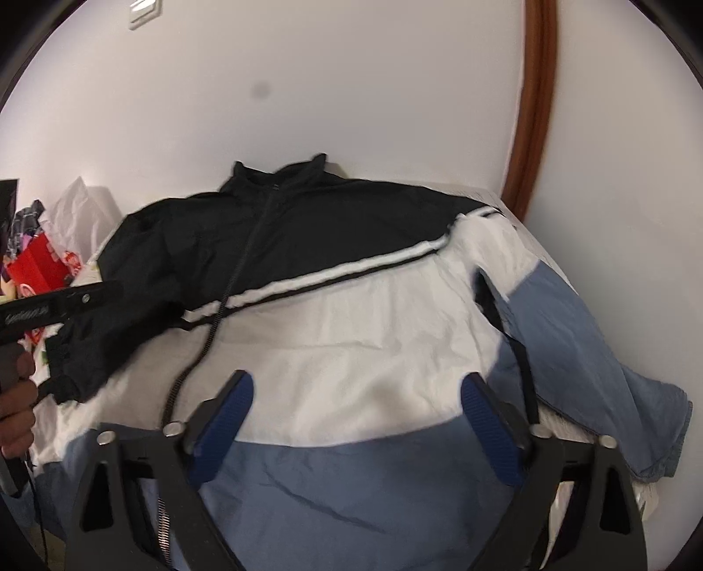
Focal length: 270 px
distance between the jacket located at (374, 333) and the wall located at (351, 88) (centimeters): 44.4
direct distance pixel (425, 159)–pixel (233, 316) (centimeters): 47.3
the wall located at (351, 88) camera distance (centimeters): 39.1
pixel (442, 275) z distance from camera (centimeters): 30.5
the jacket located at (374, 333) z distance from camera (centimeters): 25.1
